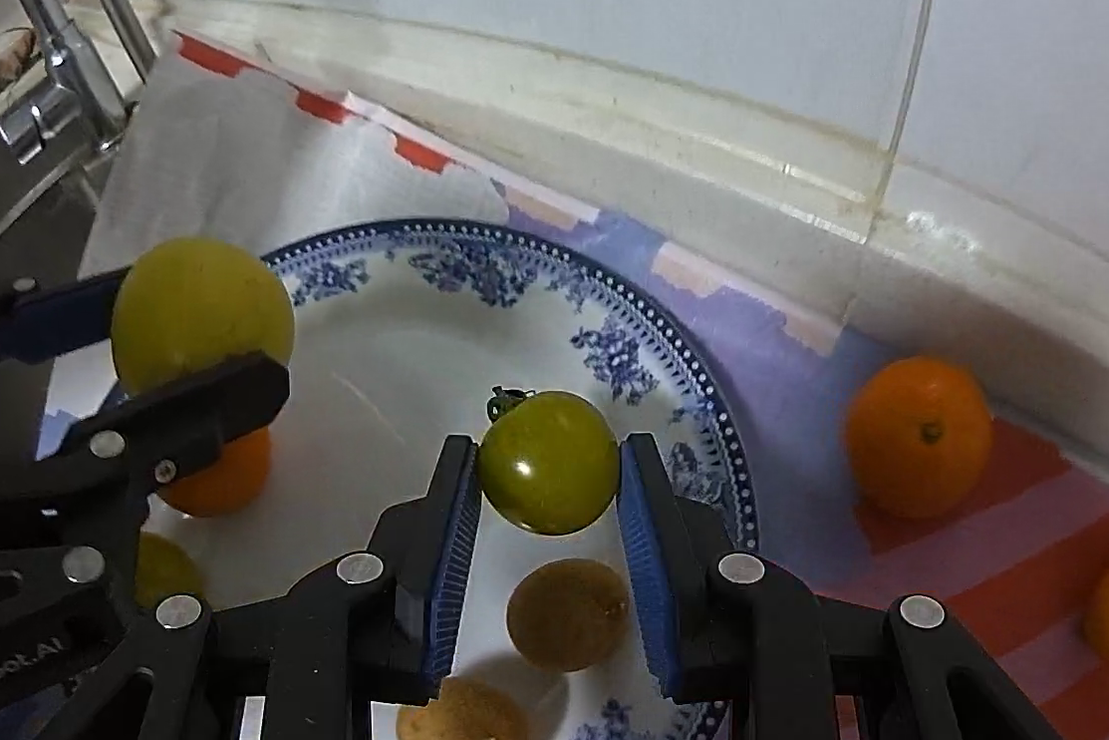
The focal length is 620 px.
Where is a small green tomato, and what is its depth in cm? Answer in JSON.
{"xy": [549, 462], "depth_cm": 11.0}
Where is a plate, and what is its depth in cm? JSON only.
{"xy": [698, 390], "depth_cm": 16.0}
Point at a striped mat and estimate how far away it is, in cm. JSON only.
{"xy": [1037, 500], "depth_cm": 12.6}
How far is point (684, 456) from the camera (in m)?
0.15
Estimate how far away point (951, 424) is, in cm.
11.8
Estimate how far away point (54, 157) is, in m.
0.40
